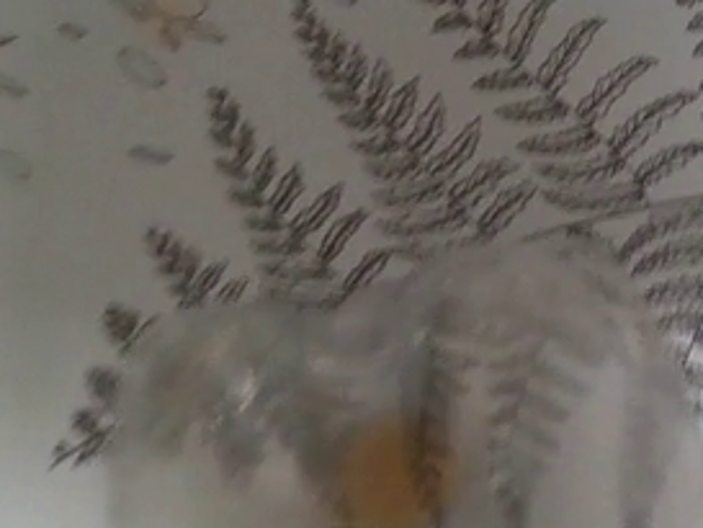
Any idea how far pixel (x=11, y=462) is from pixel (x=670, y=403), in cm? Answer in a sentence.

The straight-line distance between pixel (x=11, y=462) and pixel (x=670, y=403) is 9.2 centimetres.

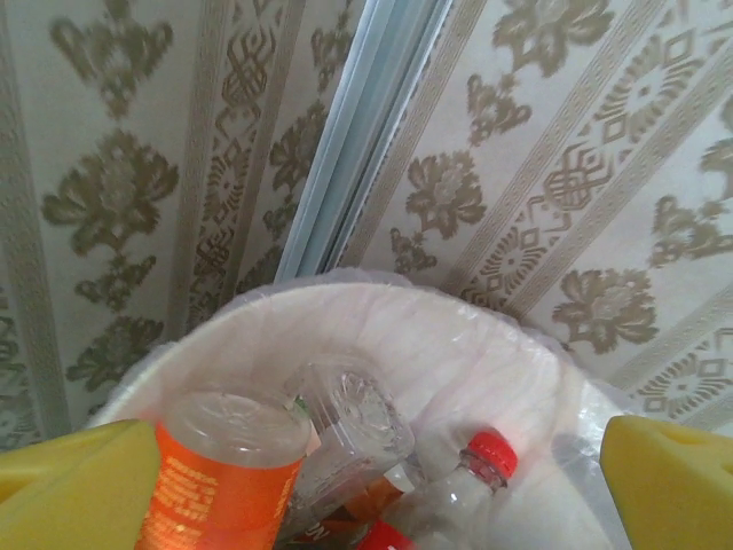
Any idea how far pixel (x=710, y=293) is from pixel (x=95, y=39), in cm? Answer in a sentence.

The straight-line distance between pixel (x=710, y=293) and pixel (x=95, y=39) is 34.2 centimetres.

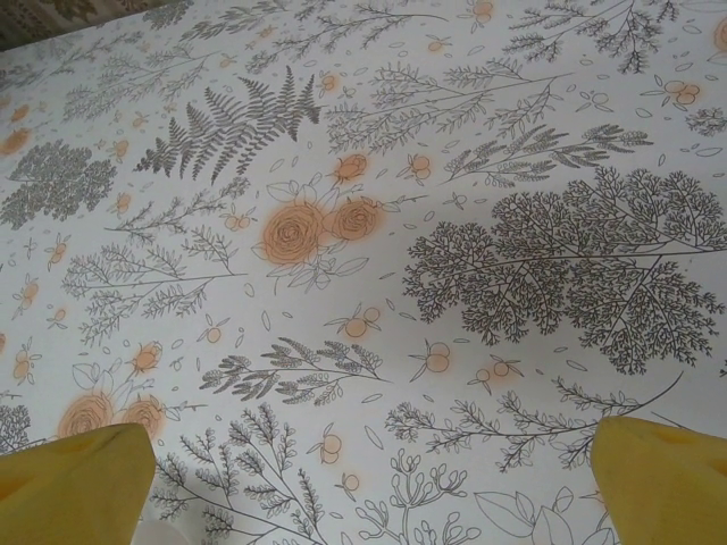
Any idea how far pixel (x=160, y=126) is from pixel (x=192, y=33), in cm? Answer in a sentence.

The straight-line distance between pixel (x=160, y=126) and pixel (x=192, y=33) is 10.7 centimetres.

